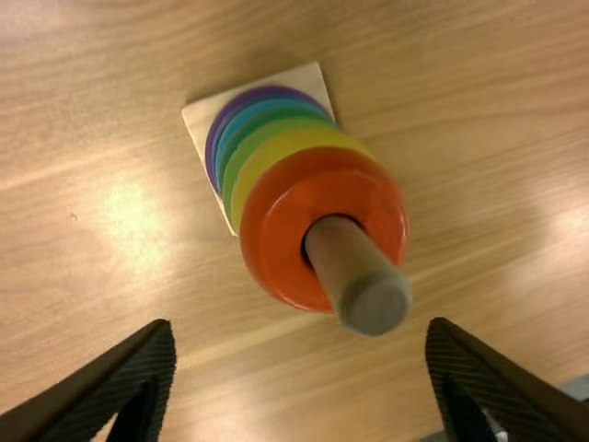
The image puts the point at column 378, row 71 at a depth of 23.3 centimetres.
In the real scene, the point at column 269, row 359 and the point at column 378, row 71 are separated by 23.0 centimetres, point to point.
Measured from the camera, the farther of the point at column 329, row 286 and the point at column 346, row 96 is the point at column 346, row 96.
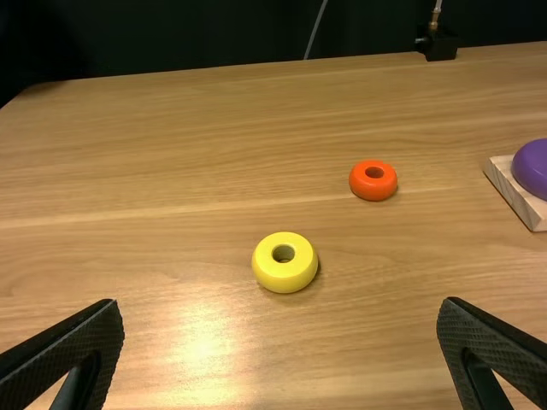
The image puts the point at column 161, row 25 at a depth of 54.9 centimetres.
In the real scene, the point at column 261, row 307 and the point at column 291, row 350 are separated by 3.6 centimetres, point to point.
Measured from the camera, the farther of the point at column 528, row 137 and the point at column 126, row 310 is the point at column 528, row 137.
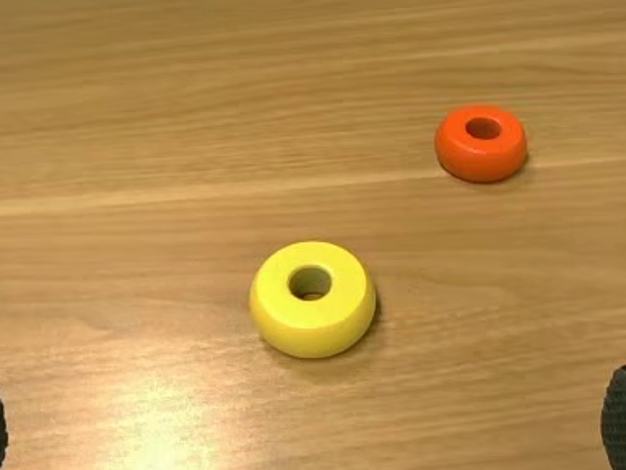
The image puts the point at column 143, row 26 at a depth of 42.6 centimetres.
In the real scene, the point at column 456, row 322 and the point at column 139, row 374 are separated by 12.3 centimetres, point to point.
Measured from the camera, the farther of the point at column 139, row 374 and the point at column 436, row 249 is the point at column 436, row 249.
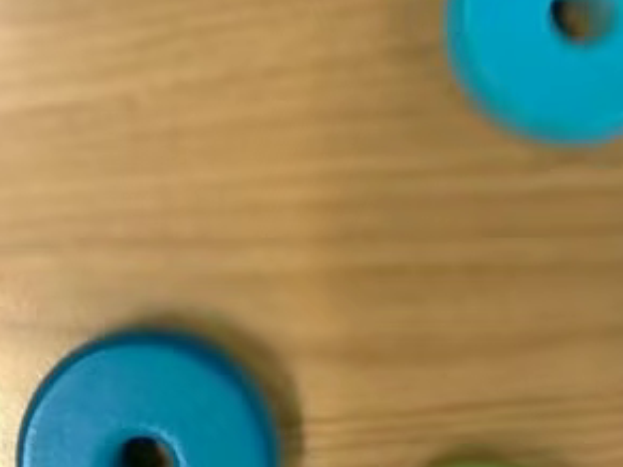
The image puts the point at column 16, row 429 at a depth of 22.5 centimetres.
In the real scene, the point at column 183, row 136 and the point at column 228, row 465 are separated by 8.8 centimetres, point to point.
